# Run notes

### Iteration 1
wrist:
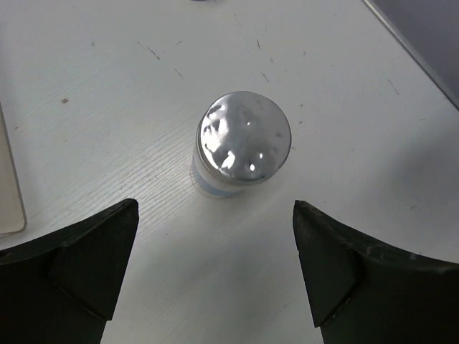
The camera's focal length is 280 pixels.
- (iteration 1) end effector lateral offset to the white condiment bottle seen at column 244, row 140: Right by 1.7 cm.

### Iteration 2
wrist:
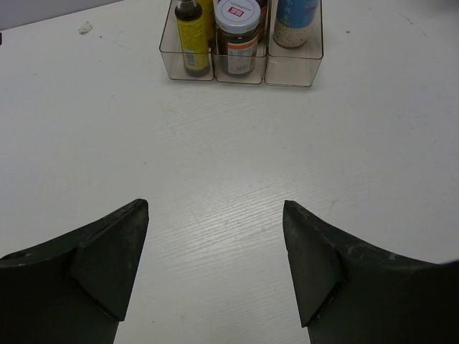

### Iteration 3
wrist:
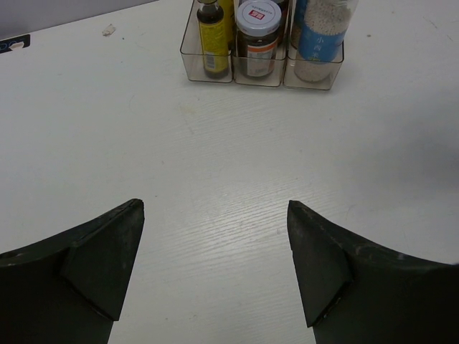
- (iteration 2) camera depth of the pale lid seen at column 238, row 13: 37.6 cm.
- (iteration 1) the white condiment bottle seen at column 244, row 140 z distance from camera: 16.9 cm.
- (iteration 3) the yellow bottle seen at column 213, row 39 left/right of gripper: Left.
